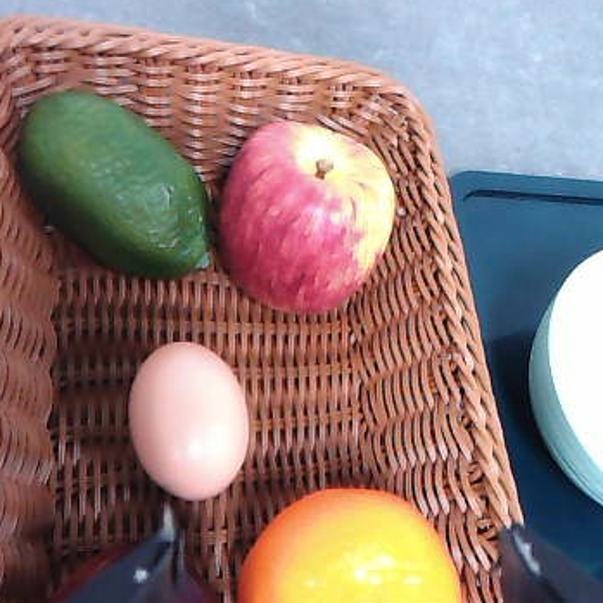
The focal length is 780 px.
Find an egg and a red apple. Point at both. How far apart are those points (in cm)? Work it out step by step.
Egg: pixel (190, 415), depth ~ 28.0 cm
Red apple: pixel (310, 197), depth ~ 29.4 cm
Difference in the image plane ~ 9.1 cm
Depth difference = 29.4 - 28.0 = 1.4 cm
Distance = sqrt(difference in the image plane**2 + depth difference**2) = sqrt(9.1**2 + 1.4**2) = 9.2 cm
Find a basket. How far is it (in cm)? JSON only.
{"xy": [367, 393], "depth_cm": 35.1}
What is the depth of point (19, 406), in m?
0.28
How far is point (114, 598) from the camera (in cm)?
10.1
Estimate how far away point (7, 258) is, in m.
0.29
